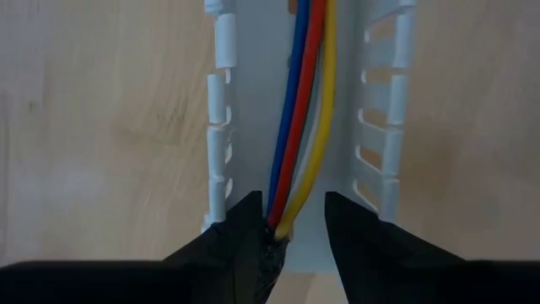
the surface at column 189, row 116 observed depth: 5 in
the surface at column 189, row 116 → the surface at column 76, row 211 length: 4 in
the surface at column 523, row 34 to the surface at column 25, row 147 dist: 10 in
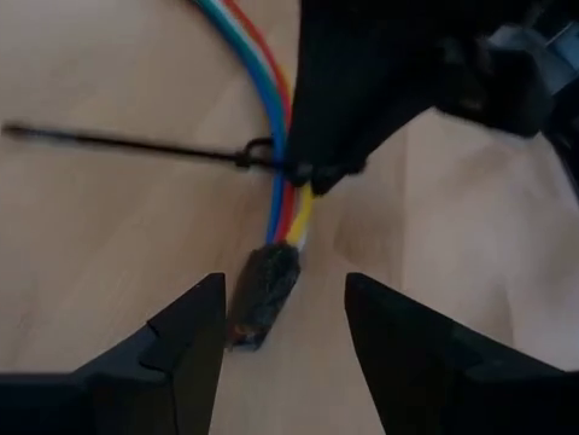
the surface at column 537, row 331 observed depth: 10 in
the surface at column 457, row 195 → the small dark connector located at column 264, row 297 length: 9 in
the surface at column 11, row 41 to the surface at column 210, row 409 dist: 6 in
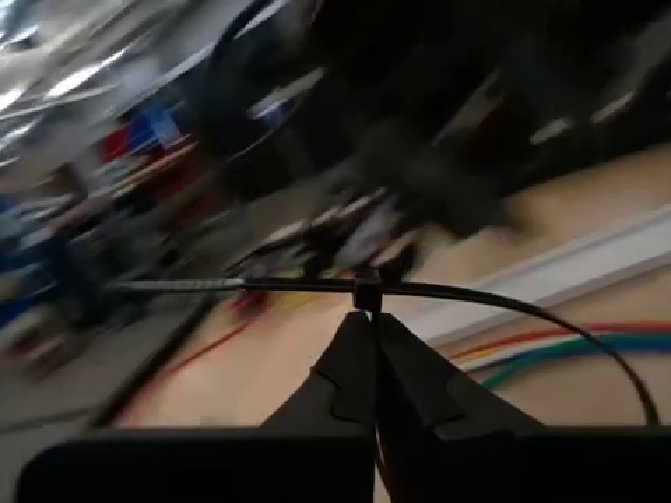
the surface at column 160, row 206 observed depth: 148 in
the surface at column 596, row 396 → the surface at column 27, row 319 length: 175 in
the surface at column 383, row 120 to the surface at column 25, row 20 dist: 215 in
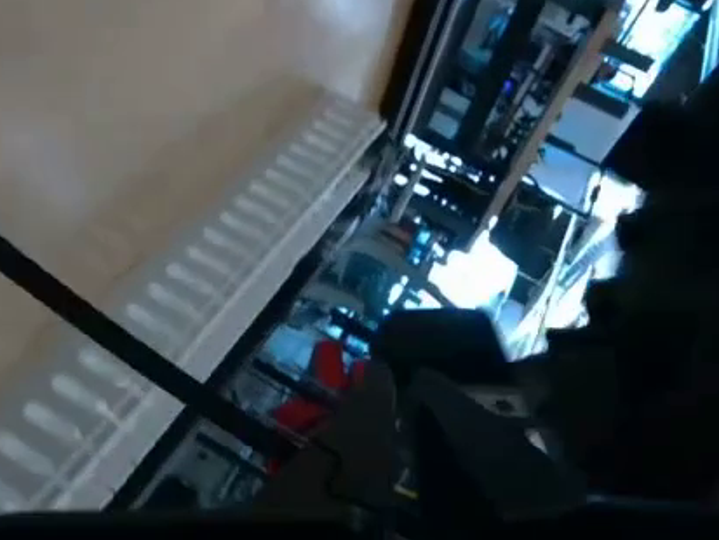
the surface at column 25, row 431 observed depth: 8 in
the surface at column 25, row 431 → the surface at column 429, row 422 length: 8 in
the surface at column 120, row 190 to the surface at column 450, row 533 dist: 8 in
